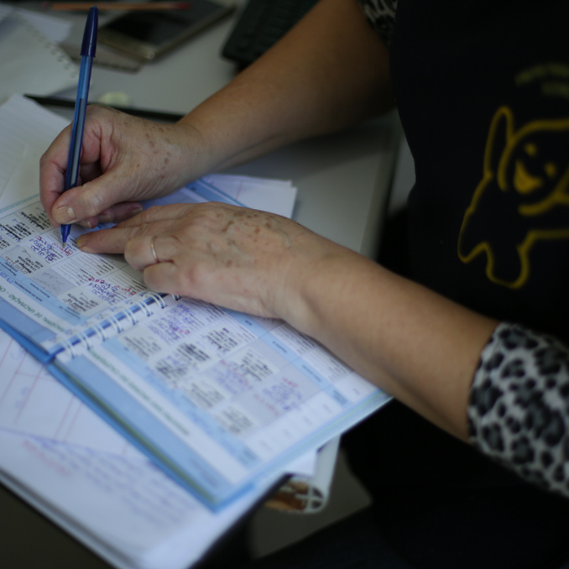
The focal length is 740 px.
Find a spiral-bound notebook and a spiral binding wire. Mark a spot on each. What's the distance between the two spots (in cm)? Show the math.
Spiral-bound notebook: at (154, 352), depth ≈ 40.4 cm
Spiral binding wire: at (113, 323), depth ≈ 41.2 cm
Gap in the image plane ≈ 2.9 cm
Depth gap = 41.2 - 40.4 = 0.8 cm
Distance = sqrt(gap in the image plane^2 + depth gap^2) = sqrt(2.9^2 + 0.8^2) = 3.0 cm
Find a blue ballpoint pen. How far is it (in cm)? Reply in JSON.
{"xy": [80, 107], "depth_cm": 46.2}
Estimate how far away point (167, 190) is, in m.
0.517
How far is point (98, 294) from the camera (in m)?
0.435
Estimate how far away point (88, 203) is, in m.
0.463
